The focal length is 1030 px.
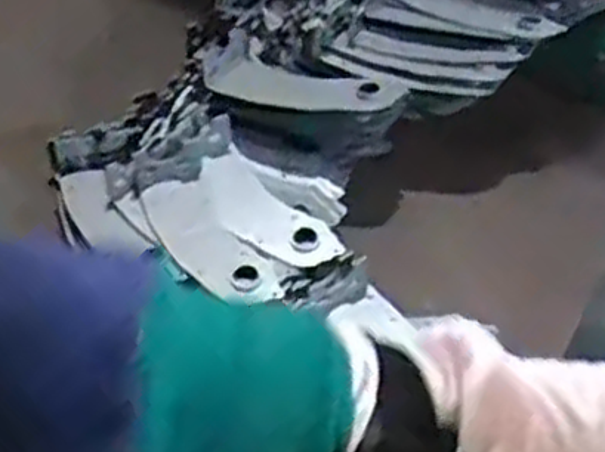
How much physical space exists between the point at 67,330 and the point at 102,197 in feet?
2.238

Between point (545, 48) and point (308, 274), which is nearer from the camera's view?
point (308, 274)

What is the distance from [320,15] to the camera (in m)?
1.023

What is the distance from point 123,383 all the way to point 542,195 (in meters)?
0.897

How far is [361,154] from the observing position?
95.9 centimetres

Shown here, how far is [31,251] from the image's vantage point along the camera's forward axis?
9.20 inches

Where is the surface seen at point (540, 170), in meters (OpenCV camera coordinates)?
(0.253, -0.059, 1.100)

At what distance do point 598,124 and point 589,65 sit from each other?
0.257 feet

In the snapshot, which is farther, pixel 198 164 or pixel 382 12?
pixel 382 12

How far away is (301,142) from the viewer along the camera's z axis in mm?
958

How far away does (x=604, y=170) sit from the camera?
1134 mm

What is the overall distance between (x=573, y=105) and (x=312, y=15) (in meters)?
0.292

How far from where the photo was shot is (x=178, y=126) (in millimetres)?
938

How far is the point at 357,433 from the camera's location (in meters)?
0.288

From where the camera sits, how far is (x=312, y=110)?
937mm

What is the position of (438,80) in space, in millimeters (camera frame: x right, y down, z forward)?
(128, -137, 967)

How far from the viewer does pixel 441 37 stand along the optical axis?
1.000 metres

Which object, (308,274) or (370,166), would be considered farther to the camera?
(370,166)

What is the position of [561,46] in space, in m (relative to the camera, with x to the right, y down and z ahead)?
(0.260, -0.180, 1.037)

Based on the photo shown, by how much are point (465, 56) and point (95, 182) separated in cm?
37.1

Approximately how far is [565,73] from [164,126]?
416 millimetres
